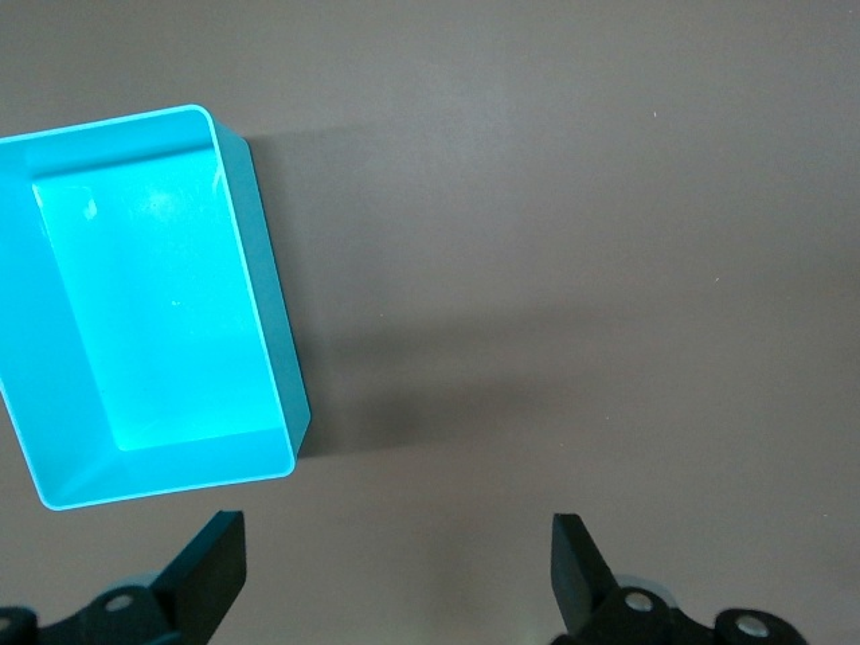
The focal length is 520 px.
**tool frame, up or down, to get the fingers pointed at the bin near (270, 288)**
It's up.

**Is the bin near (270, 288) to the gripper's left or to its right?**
For the bin near (270, 288), it's left.

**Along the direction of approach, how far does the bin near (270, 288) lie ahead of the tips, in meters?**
Approx. 0.334 meters.

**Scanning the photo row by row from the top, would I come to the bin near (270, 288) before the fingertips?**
Yes.

